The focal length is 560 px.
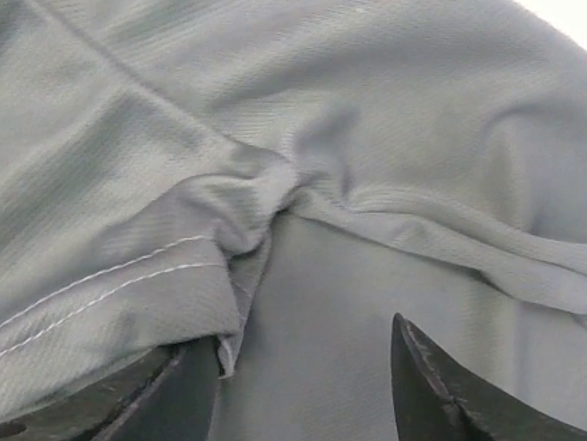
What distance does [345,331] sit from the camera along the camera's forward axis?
16.6cm

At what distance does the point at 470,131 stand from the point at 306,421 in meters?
0.10

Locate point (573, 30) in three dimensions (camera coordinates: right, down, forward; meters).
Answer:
(0.090, -0.061, 0.177)

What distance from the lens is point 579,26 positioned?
0.18 meters

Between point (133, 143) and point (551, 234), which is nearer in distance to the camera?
point (133, 143)

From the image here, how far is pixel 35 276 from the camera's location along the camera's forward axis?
14.6 cm

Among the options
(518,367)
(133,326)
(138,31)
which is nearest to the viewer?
(133,326)

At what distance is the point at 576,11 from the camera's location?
17.7cm

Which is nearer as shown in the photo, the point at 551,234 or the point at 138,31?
the point at 138,31

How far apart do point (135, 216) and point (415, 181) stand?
0.269ft

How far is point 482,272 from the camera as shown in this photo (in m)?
0.17

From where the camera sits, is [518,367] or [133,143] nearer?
[133,143]

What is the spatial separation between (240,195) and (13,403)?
0.07 meters

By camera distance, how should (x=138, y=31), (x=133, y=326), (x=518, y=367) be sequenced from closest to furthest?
(x=133, y=326)
(x=138, y=31)
(x=518, y=367)

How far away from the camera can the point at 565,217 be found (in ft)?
0.59

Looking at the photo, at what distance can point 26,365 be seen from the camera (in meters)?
0.13

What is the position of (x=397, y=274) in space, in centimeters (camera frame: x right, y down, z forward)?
(3.2, 1.7, 16.9)

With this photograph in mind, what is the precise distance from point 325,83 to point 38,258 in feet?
0.30

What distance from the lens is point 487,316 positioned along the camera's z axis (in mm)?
175

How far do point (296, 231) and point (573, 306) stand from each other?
0.09 m

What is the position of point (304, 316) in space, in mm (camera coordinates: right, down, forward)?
(3, 29, 164)

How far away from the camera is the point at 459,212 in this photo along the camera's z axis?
167 mm

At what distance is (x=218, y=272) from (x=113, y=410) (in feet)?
0.19
